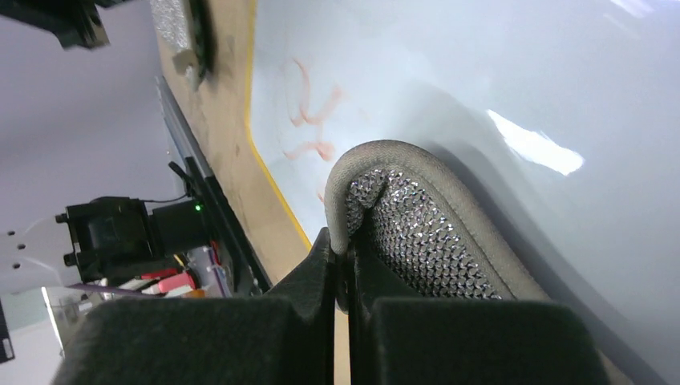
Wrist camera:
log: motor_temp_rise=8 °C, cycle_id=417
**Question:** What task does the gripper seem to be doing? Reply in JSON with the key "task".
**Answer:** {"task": "wiping marks off a white board with a grey cloth or eraser pad"}

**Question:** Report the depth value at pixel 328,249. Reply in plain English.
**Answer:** The range from the camera to pixel 328,249 is 11.3 cm.

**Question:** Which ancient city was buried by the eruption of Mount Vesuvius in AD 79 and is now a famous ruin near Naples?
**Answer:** Pompeii

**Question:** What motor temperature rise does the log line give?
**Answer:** The log line gives a motor temperature rise of 8 °C.

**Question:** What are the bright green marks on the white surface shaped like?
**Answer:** The marks are reddish, not green; they look like squiggles.

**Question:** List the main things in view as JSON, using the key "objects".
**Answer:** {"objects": ["black gripper fingers", "grey textured cloth or pad", "white board with a yellow edge", "reddish marks on the board", "tan table surface", "white and black robot arm part"]}

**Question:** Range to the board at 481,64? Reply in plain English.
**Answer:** Seen from the camera, the board at 481,64 lies at a depth of 8.7 cm.

